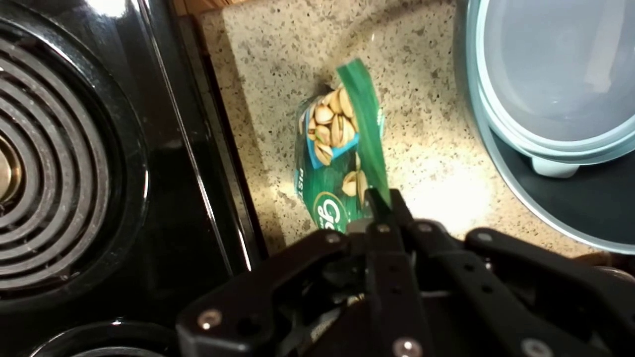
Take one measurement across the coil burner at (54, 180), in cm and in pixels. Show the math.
Physical span ~ 15.6 cm
Opposite edges: (54, 72), (54, 285)
Span in pixels = 285 - 72 = 213 px
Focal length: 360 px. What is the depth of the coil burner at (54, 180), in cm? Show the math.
Distance from the camera = focal length * physical span / span in pixels = 360 * 15.6 / 213 = 26.4 cm
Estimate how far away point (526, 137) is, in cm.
29.5
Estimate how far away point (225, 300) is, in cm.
9.2
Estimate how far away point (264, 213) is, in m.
0.33
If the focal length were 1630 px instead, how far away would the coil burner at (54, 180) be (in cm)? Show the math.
Distance from the camera = focal length * physical span / span in pixels = 1630 * 15.6 / 213 = 119.4 cm
